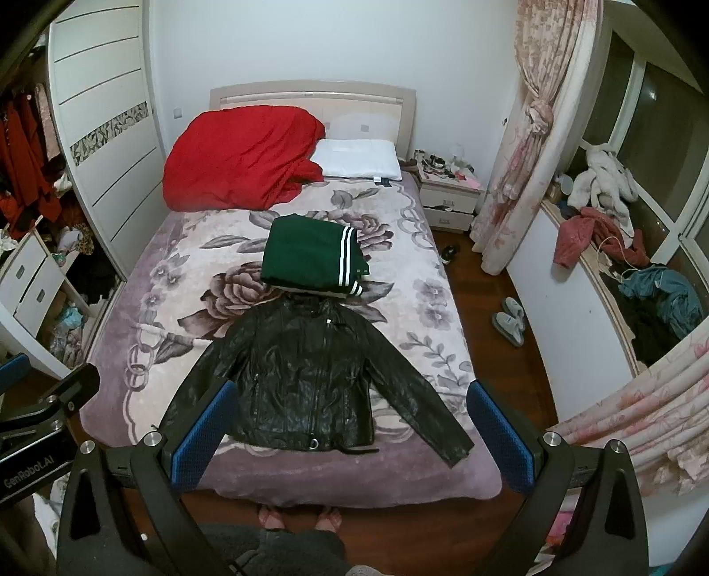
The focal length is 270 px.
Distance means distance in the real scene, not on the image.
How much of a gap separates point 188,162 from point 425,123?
1550mm

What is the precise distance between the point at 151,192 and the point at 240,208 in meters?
1.138

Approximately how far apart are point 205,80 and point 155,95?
49.5 cm

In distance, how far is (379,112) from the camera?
59.86 inches

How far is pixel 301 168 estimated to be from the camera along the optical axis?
1.358 metres

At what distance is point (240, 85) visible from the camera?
4.496 ft

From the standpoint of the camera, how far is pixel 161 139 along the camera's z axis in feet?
5.262

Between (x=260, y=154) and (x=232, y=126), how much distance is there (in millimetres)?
323

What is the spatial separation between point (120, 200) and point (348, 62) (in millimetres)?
1823

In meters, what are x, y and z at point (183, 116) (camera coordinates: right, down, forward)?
(-1.267, -1.383, 1.518)

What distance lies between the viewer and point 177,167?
4.081ft

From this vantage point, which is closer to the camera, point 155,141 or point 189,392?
point 189,392

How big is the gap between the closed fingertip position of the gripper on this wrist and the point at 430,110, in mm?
1959

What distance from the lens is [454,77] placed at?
128.4 centimetres

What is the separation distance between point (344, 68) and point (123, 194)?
1.758m

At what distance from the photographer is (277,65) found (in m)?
1.306

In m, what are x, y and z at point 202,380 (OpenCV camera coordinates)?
(-0.435, 0.264, 0.719)

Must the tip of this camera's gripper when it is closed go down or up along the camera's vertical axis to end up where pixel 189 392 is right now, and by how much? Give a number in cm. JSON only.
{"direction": "down", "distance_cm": 26.0}

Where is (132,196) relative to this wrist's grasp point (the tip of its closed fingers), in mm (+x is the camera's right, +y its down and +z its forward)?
(-1590, -761, 1350)

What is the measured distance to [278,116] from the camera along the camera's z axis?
1343 millimetres

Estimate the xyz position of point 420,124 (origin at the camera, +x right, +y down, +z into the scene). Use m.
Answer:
(0.518, -1.170, 1.583)

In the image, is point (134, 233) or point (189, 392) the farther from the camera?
point (134, 233)

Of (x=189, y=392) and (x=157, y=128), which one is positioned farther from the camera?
(x=157, y=128)

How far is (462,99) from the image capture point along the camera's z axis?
138.9 cm

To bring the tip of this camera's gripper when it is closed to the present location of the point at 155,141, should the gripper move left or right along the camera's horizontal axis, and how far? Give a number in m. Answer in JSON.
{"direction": "left", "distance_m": 1.529}
